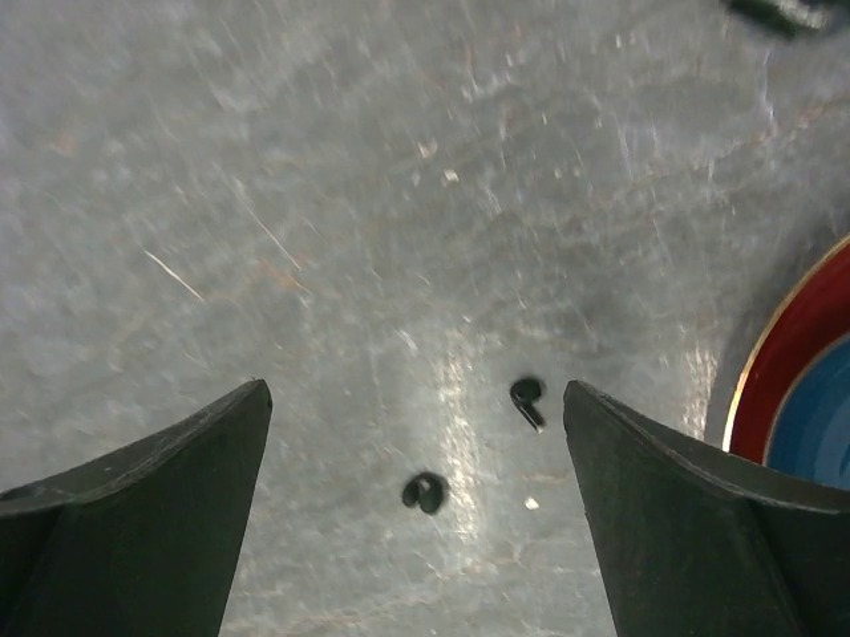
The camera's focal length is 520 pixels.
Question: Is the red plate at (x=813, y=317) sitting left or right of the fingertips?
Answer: From what I can see, right.

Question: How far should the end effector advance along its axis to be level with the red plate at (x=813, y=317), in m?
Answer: 0.072 meters in the pointing direction.

